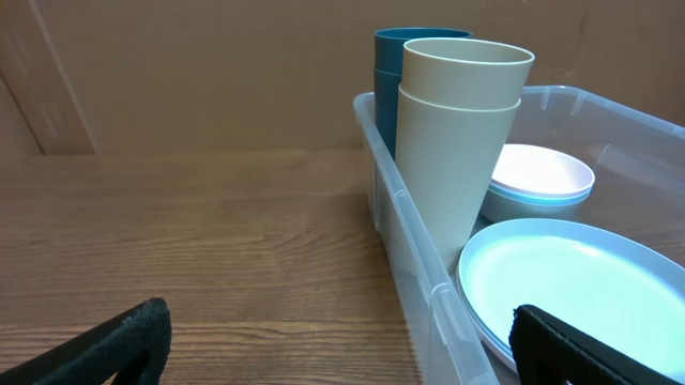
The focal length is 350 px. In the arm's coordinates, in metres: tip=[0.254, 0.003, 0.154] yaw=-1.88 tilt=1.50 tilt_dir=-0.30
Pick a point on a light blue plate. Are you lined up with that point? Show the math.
Light blue plate: pixel (558, 265)
Where the gripper would land, going straight down: below the picture
Offset right in the picture ≈ 0.198 m
Offset up in the picture ≈ 0.181 m
Picture right, in the arm's axes = (cos(yaw), sin(yaw)) = (cos(-1.88), sin(-1.88)) = (-0.304, -0.953)
Picture up, in the arm's axes = (-sin(yaw), cos(yaw)) = (0.953, -0.304)
Move = offset right × picture right + offset up × picture up = 0.198 × (-0.304, -0.953) + 0.181 × (0.953, -0.304) = (0.112, -0.244) m
Target = tip + move = (0.254, 0.003) + (0.112, -0.244) = (0.366, -0.241) m
Distance to move = √(0.112² + (-0.244)²) = 0.268 m
Lined up (within 0.02 m)? 0.268 ≥ 0.02, so no
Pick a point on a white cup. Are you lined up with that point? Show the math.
White cup: pixel (465, 73)
Where the gripper would land, going straight down: below the picture
Offset right in the picture ≈ 0.076 m
Offset up in the picture ≈ 0.161 m
Picture right, in the arm's axes = (cos(yaw), sin(yaw)) = (cos(-1.88), sin(-1.88)) = (-0.304, -0.953)
Picture up, in the arm's axes = (-sin(yaw), cos(yaw)) = (0.953, -0.304)
Move = offset right × picture right + offset up × picture up = 0.076 × (-0.304, -0.953) + 0.161 × (0.953, -0.304) = (0.130, -0.121) m
Target = tip + move = (0.254, 0.003) + (0.130, -0.121) = (0.384, -0.118) m
Distance to move = √(0.130² + (-0.121)²) = 0.178 m
Lined up (within 0.02 m)? 0.178 ≥ 0.02, so no
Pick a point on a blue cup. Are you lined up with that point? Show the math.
Blue cup: pixel (391, 37)
Where the gripper would land, going straight down: below the picture
Offset right in the picture ≈ 0.041 m
Offset up in the picture ≈ 0.268 m
Picture right, in the arm's axes = (cos(yaw), sin(yaw)) = (cos(-1.88), sin(-1.88)) = (-0.304, -0.953)
Picture up, in the arm's axes = (-sin(yaw), cos(yaw)) = (0.953, -0.304)
Move = offset right × picture right + offset up × picture up = 0.041 × (-0.304, -0.953) + 0.268 × (0.953, -0.304) = (0.243, -0.121) m
Target = tip + move = (0.254, 0.003) + (0.243, -0.121) = (0.497, -0.118) m
Distance to move = √(0.243² + (-0.121)²) = 0.271 m
Lined up (within 0.02 m)? 0.271 ≥ 0.02, so no
